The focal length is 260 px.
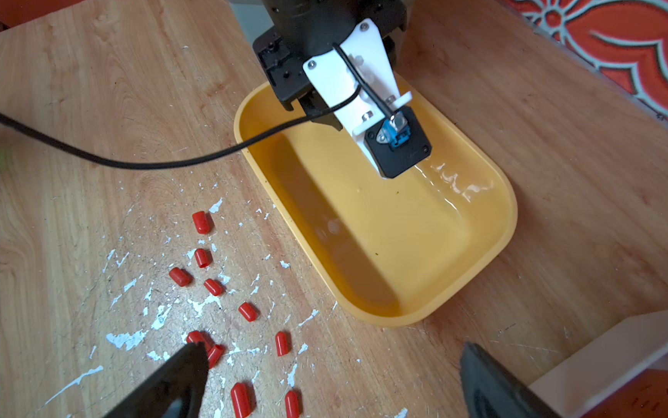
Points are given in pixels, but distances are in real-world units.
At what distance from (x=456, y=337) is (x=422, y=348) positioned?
0.03m

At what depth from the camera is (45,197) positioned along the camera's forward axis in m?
0.31

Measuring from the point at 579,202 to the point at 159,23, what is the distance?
636 mm

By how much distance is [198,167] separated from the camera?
313 mm

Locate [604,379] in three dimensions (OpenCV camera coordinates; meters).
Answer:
(0.165, 0.097, 0.154)

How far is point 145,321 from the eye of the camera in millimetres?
247

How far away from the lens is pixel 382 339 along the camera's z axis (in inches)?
8.94

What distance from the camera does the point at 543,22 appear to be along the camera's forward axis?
0.39 m

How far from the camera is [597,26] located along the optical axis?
1.118 ft

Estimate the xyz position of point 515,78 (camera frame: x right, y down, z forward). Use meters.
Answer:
(0.241, -0.161, 0.341)

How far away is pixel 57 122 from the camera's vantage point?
0.36 m

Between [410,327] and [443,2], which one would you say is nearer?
[410,327]

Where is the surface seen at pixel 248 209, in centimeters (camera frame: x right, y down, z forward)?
(-9.5, 0.1, 28.7)

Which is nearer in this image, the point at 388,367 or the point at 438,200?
the point at 388,367

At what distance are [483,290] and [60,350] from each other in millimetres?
396

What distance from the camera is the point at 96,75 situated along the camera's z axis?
39.3cm

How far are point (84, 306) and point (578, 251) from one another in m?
0.48

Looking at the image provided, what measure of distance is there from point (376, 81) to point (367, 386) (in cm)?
22.1

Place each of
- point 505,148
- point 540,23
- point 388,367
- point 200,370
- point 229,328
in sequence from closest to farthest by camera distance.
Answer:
point 200,370
point 388,367
point 229,328
point 505,148
point 540,23

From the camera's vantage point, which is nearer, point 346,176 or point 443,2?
point 346,176

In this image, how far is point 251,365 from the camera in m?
0.23

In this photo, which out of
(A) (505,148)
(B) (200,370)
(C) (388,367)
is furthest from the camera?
(A) (505,148)

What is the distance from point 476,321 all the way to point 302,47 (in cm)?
24.9
